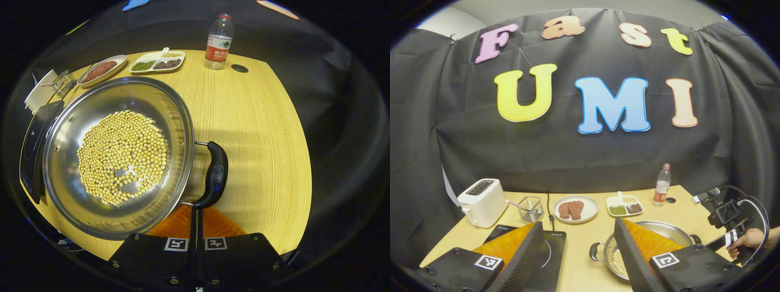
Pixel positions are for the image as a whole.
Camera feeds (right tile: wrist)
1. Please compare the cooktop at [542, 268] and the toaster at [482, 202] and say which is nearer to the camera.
cooktop
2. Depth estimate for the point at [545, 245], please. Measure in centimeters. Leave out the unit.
37.5
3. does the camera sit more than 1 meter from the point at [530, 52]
no
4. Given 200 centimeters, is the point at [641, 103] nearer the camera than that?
yes
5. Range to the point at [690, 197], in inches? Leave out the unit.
25.3
